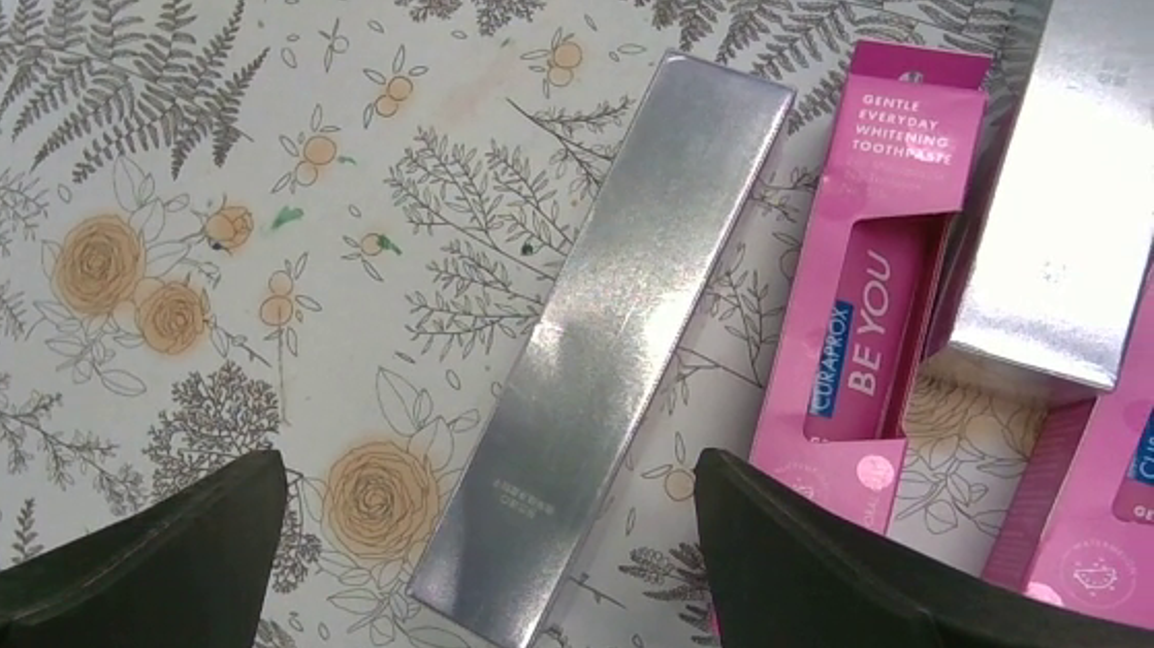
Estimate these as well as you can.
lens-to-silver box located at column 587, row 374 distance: 216 mm
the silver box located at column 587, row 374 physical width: 36 mm
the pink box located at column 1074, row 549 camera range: 192 mm
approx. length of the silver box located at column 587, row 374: 165 mm
